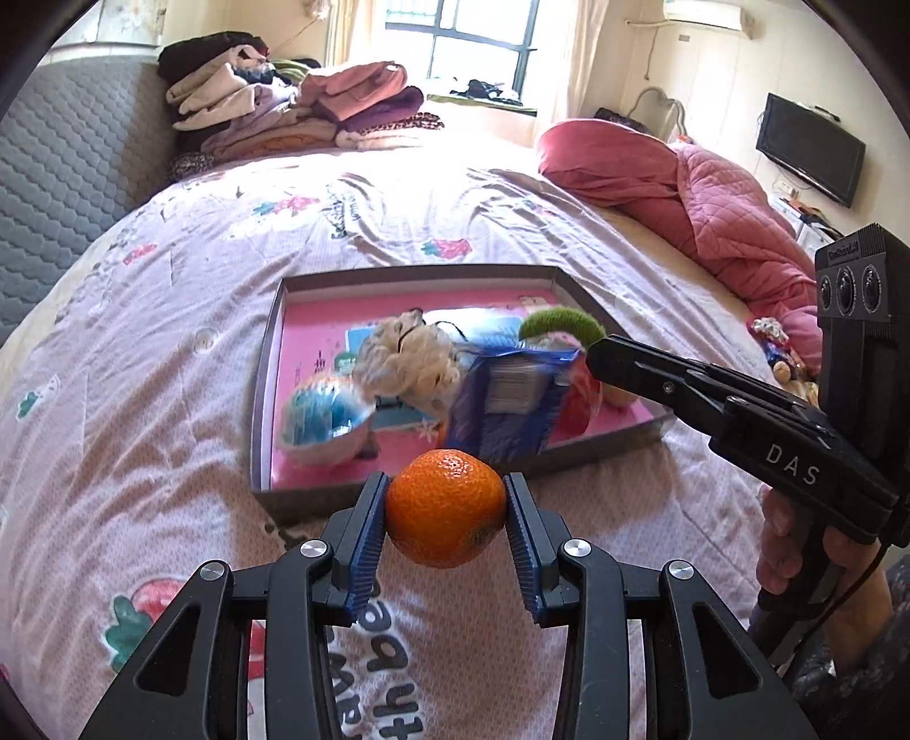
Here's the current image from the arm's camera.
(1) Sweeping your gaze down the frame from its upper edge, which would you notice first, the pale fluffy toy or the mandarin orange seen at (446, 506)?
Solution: the pale fluffy toy
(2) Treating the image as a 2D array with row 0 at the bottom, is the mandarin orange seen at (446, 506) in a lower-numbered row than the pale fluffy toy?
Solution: yes
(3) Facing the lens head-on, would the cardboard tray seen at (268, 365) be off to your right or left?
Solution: right
